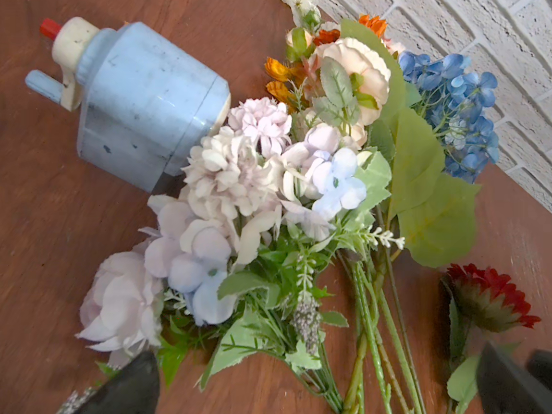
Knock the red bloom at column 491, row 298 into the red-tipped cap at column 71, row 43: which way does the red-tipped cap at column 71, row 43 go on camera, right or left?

left

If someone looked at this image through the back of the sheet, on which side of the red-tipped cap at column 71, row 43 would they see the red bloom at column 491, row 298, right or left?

left

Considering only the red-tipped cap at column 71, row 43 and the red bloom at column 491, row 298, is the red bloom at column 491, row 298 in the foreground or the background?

the background

